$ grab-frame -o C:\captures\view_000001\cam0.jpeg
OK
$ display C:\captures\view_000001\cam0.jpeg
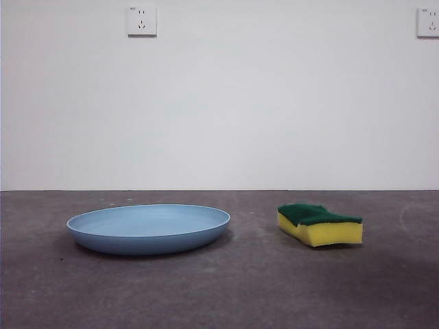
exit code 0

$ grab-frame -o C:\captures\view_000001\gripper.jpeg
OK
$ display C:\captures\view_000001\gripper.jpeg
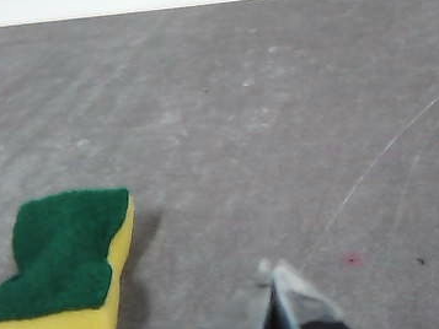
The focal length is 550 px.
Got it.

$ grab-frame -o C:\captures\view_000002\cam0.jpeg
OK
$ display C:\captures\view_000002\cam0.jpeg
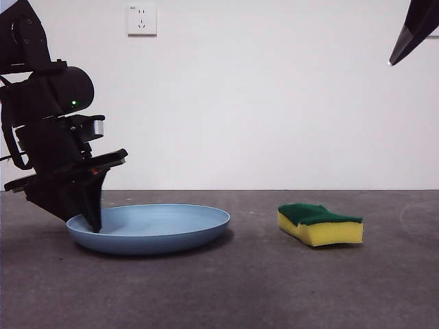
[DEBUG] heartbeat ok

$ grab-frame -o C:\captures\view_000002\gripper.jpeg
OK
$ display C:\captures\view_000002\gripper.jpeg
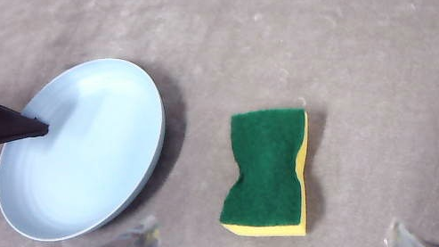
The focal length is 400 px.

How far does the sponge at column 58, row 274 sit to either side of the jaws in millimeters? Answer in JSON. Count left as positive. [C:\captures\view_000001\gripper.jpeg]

{"left_mm": 108}

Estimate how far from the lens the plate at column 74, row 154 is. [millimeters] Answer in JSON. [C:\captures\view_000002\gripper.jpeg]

{"result_mm": 431}

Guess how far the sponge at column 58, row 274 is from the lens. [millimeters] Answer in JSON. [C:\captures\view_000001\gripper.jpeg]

{"result_mm": 279}

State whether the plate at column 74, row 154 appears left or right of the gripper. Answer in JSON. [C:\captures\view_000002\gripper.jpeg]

{"result": "left"}

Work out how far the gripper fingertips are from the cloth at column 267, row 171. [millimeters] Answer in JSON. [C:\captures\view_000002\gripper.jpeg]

{"result_mm": 184}

